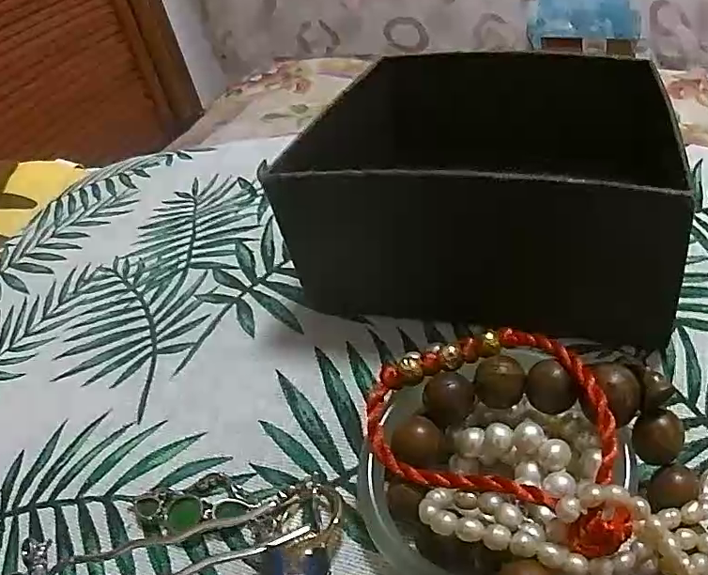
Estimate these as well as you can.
Q: The spot at (134, 441) is further than the spot at (574, 429) by how much? Use inches.
A: 2.1 in
Q: Distance of the spot at (346, 252) from camera < 3 in? (Y/N)
A: N
Q: Estimate the real-world distance between the spot at (346, 252) and the spot at (83, 442). Use inches.
A: 4.5 in
Q: how far apart the spot at (574, 429) and the spot at (214, 456)
Use inches.
A: 4.2 in
Q: Tell me the distance between the camera and the spot at (214, 456). Use inches.
A: 6.6 in
